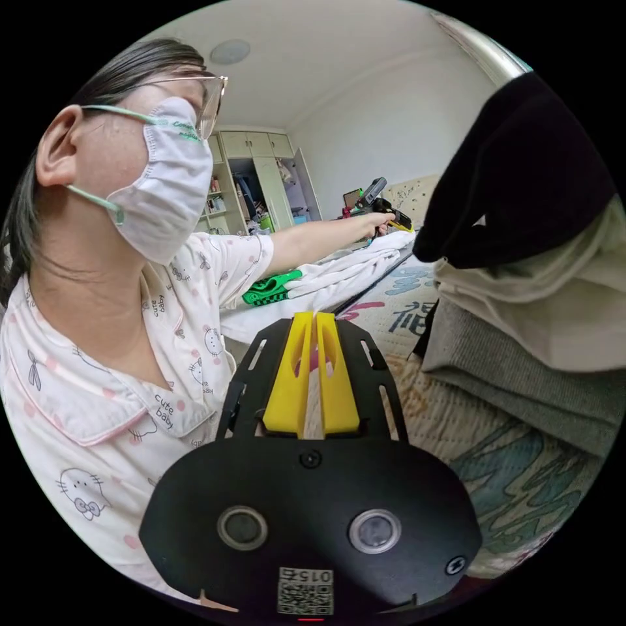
camera to pixel x=249, y=208 distance pls
A. 1.54 m
B. 0.86 m
C. 2.75 m

C

how far away is pixel x=263, y=208 from the camera in this shot
A. 0.90 m
B. 0.50 m
C. 1.62 m
D. 2.91 m

D

Which has more distance from the camera: pixel x=437, y=310 or pixel x=339, y=213?
A. pixel x=437, y=310
B. pixel x=339, y=213

B

